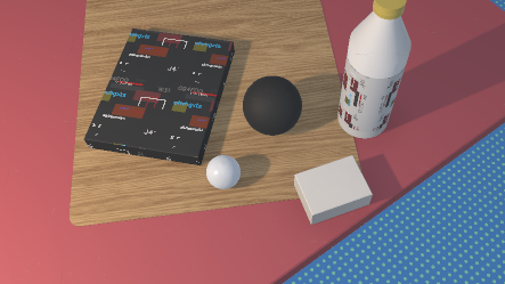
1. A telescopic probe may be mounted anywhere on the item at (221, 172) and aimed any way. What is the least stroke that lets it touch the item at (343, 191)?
6.3 centimetres
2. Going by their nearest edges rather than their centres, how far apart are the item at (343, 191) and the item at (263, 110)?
5.8 centimetres
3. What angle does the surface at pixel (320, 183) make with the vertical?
90 deg
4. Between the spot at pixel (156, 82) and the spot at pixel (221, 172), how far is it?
16.9 centimetres
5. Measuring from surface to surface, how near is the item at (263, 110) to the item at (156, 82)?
4.0 centimetres
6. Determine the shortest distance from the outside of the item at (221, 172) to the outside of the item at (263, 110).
4.5 centimetres
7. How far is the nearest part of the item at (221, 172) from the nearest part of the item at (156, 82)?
1.6 centimetres
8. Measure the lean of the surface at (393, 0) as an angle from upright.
90 deg
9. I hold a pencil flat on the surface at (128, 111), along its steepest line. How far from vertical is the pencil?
90 deg
